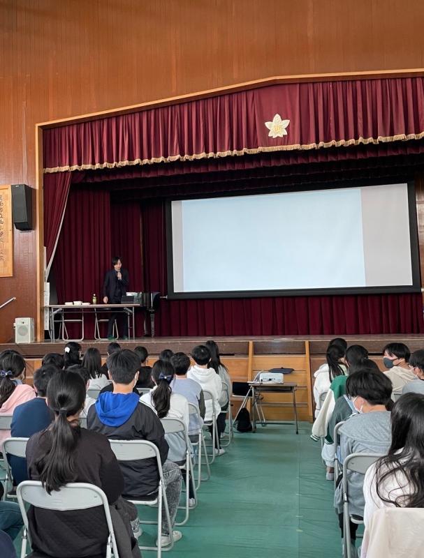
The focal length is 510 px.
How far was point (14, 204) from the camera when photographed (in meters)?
7.56

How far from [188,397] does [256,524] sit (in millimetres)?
903

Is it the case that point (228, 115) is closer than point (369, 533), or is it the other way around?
point (369, 533)

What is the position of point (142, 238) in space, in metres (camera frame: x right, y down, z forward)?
(-1.36, -0.79, 9.96)

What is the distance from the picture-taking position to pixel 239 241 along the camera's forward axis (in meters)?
8.77

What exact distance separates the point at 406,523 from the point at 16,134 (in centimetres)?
794

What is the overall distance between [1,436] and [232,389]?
304 cm

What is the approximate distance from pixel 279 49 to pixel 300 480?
17.1 feet

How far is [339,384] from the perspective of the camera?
3.25 meters

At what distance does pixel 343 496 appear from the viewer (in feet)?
7.20

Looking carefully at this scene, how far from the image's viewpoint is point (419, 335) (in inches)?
293

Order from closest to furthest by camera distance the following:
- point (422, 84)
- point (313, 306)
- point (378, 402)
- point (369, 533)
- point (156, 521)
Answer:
point (369, 533)
point (378, 402)
point (156, 521)
point (422, 84)
point (313, 306)

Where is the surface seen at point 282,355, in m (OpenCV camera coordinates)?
(0.87, 0.95, 6.29)

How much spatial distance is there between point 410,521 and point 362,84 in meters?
6.00

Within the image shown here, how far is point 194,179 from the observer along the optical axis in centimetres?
854

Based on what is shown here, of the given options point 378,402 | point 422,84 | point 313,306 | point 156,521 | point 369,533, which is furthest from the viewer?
point 313,306

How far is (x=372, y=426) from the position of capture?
2.07 meters

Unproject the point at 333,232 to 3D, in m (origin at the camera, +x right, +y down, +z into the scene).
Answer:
(2.00, -0.76, 8.36)

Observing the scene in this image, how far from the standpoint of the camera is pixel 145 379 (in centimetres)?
371

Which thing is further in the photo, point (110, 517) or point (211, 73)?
point (211, 73)

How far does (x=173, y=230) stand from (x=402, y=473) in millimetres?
8122

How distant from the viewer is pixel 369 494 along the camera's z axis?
146cm
